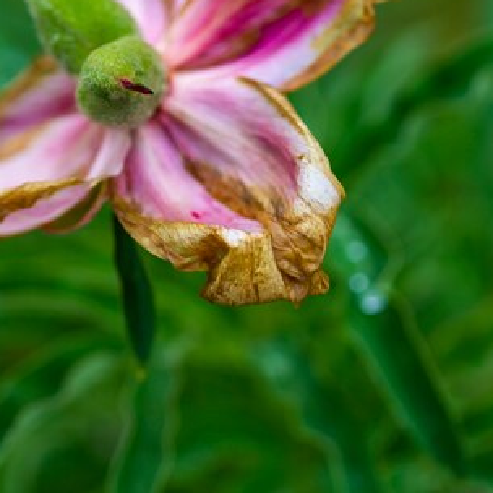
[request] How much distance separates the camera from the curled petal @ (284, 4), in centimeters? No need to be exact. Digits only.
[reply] 40
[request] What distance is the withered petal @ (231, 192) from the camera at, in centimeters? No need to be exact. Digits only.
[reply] 39
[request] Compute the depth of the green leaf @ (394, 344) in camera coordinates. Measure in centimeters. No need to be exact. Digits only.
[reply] 42
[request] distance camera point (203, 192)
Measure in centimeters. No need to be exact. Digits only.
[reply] 39
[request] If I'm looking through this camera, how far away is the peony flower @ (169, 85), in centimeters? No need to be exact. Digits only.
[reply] 41
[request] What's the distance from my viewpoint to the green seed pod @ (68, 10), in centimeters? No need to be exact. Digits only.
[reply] 40
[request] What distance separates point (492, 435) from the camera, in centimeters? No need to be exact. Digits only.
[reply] 45
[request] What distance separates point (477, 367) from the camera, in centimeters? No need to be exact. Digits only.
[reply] 48
